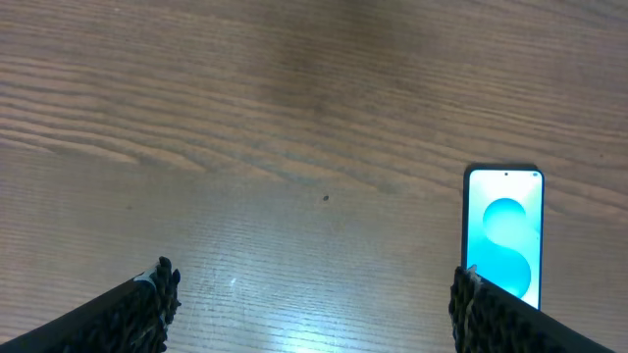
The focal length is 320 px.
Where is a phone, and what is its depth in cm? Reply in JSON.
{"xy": [504, 186], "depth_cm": 30.0}
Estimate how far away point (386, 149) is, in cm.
30.1
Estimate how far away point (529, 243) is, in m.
0.301
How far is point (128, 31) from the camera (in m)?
0.286
